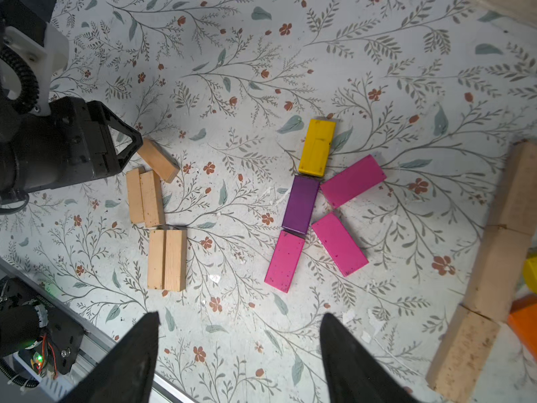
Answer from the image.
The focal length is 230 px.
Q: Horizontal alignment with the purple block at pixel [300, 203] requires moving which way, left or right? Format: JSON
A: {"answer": "right"}
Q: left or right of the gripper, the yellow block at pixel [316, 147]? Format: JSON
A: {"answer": "right"}
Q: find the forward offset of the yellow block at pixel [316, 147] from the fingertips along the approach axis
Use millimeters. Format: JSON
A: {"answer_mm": 196}
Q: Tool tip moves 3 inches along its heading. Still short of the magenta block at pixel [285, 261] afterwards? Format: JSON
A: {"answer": true}
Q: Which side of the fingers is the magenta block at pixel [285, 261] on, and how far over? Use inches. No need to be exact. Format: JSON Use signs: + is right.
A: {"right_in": 2}
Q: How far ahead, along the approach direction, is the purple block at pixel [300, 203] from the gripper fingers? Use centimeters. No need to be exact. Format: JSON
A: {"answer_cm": 17}
